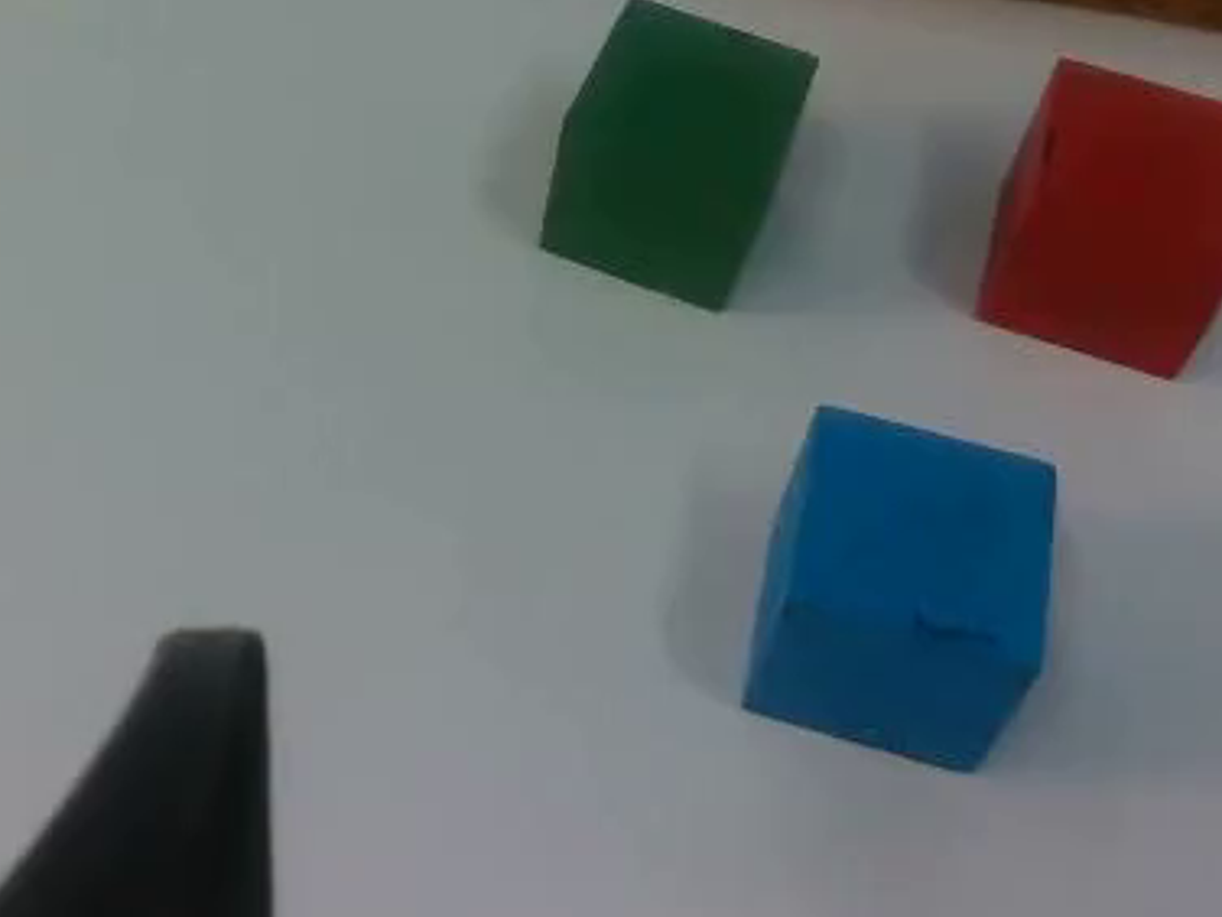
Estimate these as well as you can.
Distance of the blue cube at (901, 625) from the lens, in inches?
15.3 inches
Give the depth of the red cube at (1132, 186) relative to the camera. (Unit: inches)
18.3 inches
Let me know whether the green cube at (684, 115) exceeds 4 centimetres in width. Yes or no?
yes
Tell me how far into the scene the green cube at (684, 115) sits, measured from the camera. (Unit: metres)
0.473 metres
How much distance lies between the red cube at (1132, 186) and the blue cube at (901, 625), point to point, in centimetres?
13.6 centimetres
